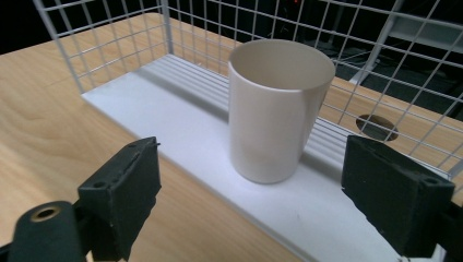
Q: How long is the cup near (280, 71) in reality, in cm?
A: 11.6 cm.
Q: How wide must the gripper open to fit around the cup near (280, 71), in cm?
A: 6.4 cm.
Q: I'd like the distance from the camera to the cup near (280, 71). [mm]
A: 198 mm.
